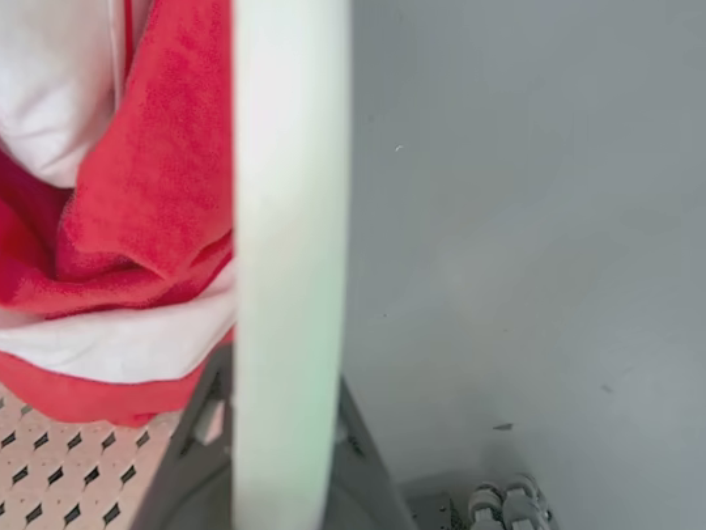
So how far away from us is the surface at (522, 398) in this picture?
45.8cm
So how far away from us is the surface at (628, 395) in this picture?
44.6cm
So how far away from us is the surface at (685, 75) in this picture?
40.1cm
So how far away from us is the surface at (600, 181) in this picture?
41.8cm
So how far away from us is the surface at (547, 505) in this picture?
47.0cm
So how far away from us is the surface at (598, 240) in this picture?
42.6cm
